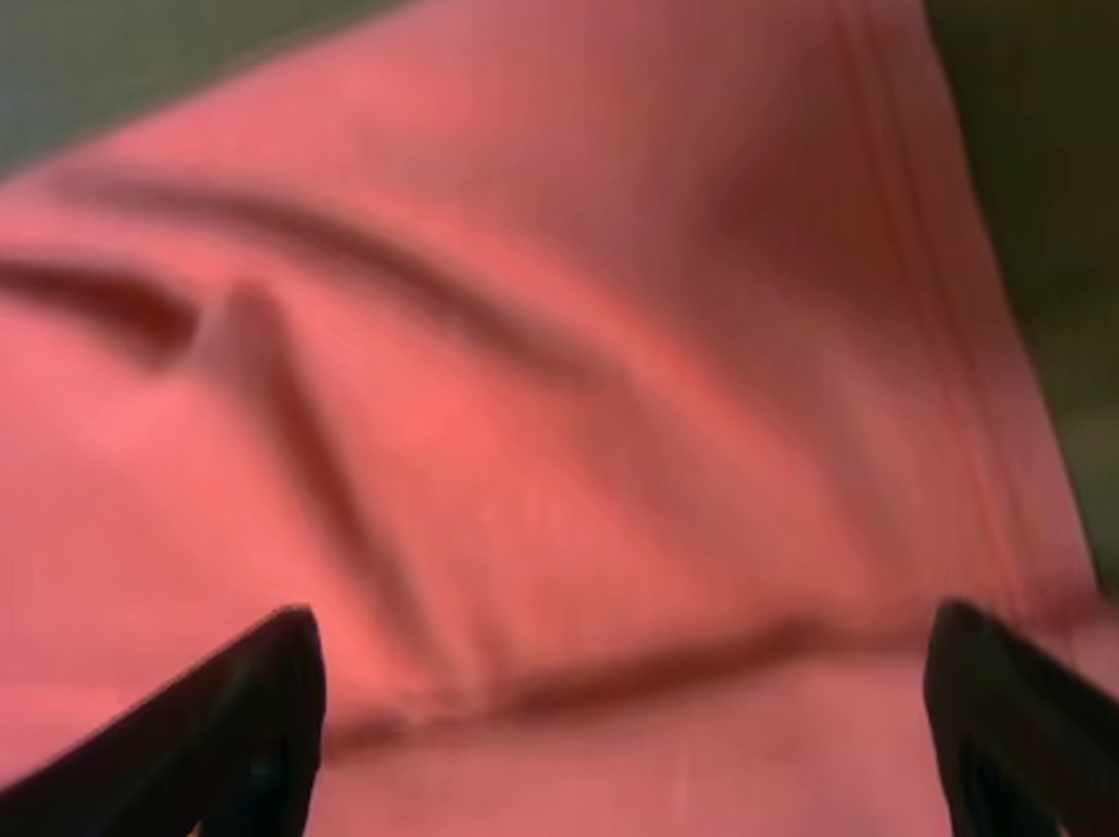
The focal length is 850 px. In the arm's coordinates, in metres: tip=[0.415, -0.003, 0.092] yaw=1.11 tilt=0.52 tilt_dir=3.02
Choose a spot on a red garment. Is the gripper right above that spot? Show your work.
Red garment: at (483, 345)
Spot straight below the gripper: (702, 540)
Error right in the image ~ -0.053 m
Error up in the image ~ 0.045 m
Image right, in the arm's axes = (cos(yaw), sin(yaw)) = (cos(1.11), sin(1.11)) = (0.445, 0.896)
Image up, in the arm's axes = (-sin(yaw), cos(yaw)) = (-0.896, 0.445)
Move = error right * image right + error up * image up = -0.053 * (0.445, 0.896) + 0.045 * (-0.896, 0.445) = (-0.064, -0.027) m
Goal = tip + move = (0.415, -0.003) + (-0.064, -0.027) = (0.351, -0.030) m
Distance to move = sqrt((-0.064)**2 + (-0.027)**2) = 0.069 m
Lined up (within 0.02 m)? 0.069 >= 0.02, so no
